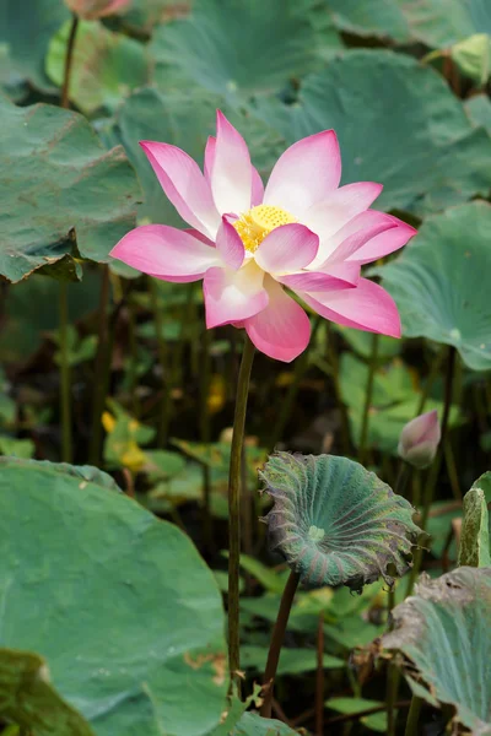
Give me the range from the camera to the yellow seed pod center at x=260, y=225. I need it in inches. approx. 38.2 in
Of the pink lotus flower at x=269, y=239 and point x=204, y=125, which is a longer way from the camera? point x=204, y=125
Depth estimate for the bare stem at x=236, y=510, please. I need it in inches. approx. 36.6 in
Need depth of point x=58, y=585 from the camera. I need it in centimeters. approx. 79.7 cm
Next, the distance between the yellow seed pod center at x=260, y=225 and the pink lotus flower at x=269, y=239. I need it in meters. approx. 0.083 m
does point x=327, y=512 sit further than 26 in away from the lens yep
